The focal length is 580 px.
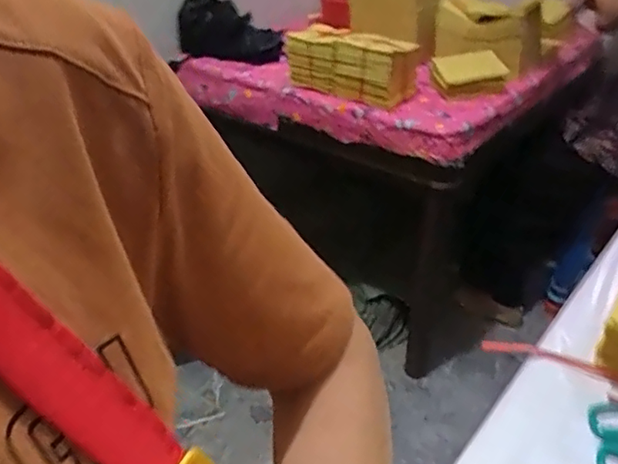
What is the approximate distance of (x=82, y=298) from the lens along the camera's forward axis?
189 millimetres

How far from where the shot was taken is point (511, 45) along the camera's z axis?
1.578 m

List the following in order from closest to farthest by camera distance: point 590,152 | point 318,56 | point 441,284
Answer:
point 318,56 < point 590,152 < point 441,284

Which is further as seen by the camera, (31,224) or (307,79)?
(307,79)

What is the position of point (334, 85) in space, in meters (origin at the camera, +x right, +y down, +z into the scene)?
(0.066, -0.377, 1.482)

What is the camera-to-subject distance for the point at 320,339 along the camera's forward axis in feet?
0.952

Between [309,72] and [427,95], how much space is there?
1.045 feet

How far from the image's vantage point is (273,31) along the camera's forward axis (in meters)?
1.885

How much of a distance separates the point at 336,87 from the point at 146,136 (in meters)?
1.317

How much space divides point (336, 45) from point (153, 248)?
4.281 ft

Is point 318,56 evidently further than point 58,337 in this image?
Yes

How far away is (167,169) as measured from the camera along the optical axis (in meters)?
0.225

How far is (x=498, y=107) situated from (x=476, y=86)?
0.486ft

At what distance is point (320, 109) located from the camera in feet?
5.032

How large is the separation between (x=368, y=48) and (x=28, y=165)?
1.326 meters

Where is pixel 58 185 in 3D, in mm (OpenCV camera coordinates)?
(-81, -15, 188)

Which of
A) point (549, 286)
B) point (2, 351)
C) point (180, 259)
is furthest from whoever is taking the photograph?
point (549, 286)

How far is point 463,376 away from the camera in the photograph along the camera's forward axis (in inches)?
69.85

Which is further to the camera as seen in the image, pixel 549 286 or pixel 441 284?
pixel 441 284

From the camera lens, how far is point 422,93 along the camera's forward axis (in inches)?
60.15

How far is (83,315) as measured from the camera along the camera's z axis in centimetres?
18.8

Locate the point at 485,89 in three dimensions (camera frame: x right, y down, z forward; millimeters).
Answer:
(458, -369, 1498)

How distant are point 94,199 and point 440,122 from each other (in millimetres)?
1237
